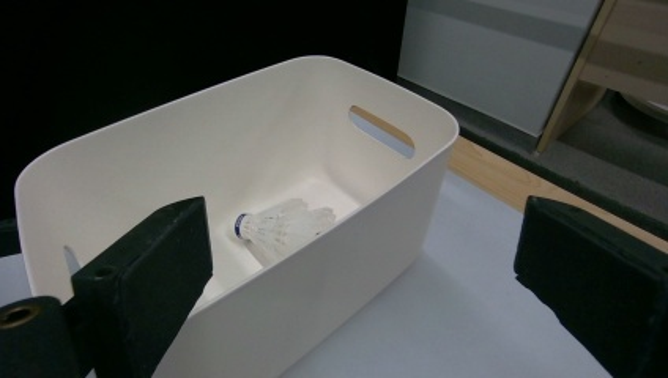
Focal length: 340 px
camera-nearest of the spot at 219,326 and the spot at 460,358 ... The spot at 219,326
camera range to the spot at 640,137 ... 145 cm
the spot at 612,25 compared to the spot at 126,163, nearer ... The spot at 126,163
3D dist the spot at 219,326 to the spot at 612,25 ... 137 cm
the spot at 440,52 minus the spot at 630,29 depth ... 44 cm
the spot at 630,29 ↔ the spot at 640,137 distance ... 67 cm
